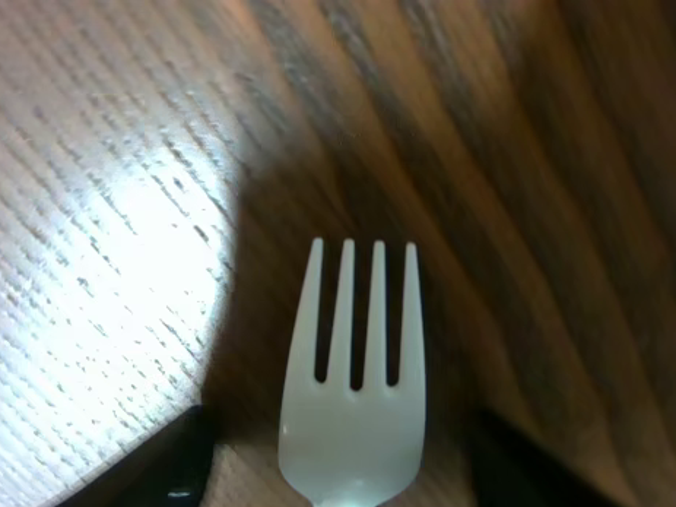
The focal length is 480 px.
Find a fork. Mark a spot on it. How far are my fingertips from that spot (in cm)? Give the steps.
Where the fingertips would meet: at (329, 431), depth ~ 9.5 cm
Fork: at (352, 431), depth ~ 8.5 cm
Forward = object depth - fingertip depth = 8.5 - 9.5 = -1.0 cm
Right of the fingertips ~ 0.4 cm
Down from the fingertips ~ -0.4 cm
Total distance = sqrt(forward**2 + right**2 + down**2) = sqrt((-1.0)**2 + 0.4**2 + (-0.4)**2) = 1.1 cm
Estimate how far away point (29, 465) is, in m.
0.105
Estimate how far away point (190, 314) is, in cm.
8.9
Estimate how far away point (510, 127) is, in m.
0.074
